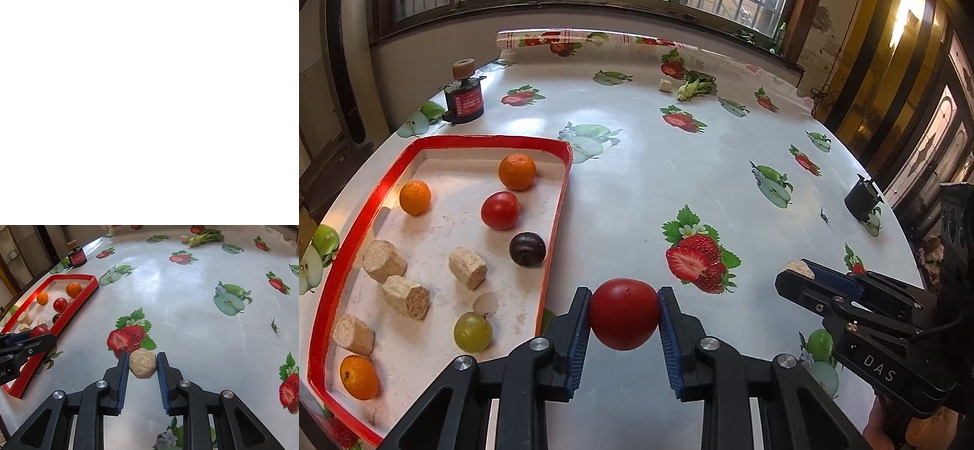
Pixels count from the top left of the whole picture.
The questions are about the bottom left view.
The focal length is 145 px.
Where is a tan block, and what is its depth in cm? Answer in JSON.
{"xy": [142, 363], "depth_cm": 10.7}
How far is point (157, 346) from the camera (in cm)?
19.4
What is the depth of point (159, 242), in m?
0.44
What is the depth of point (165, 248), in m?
0.40
